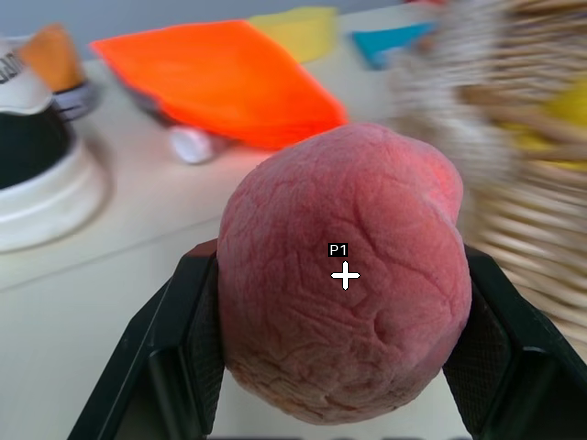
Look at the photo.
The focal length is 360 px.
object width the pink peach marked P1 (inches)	2
